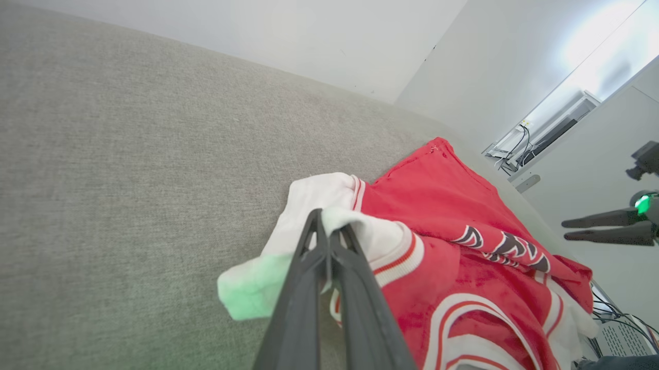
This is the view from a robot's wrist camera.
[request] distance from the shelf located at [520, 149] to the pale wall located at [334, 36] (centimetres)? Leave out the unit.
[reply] 197.3
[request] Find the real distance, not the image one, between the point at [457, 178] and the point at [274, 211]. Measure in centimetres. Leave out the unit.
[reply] 27.5
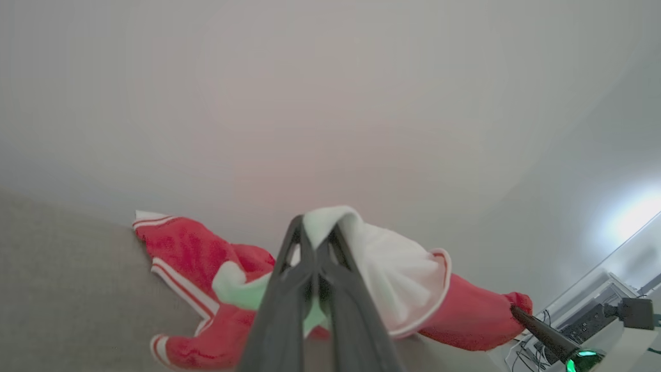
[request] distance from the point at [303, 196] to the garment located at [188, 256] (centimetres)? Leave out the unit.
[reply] 22.1
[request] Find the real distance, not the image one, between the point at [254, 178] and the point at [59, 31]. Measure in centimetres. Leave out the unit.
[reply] 25.9
